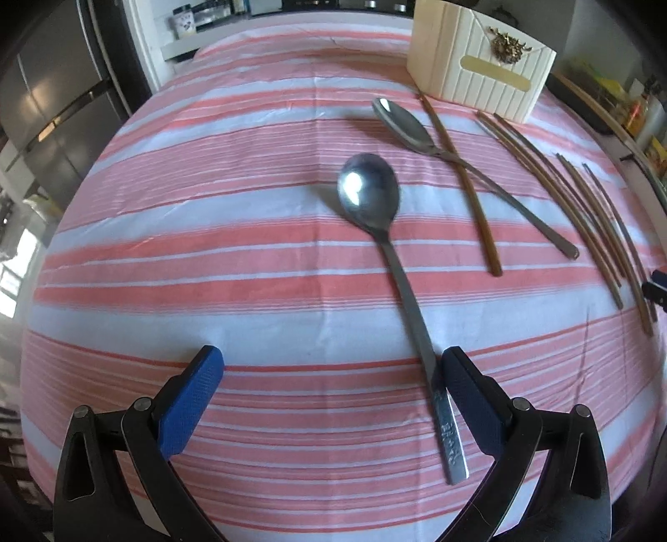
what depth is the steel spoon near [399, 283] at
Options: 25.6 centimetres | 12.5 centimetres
12.5 centimetres
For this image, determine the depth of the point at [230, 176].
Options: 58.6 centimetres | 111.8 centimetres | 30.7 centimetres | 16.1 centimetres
16.1 centimetres
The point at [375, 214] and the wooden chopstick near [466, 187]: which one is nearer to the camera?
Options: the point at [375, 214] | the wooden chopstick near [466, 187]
the point at [375, 214]
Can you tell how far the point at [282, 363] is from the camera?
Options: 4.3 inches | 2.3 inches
4.3 inches
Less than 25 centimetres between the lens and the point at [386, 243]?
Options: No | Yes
Yes
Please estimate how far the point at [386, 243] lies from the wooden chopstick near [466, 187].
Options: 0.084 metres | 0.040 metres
0.084 metres
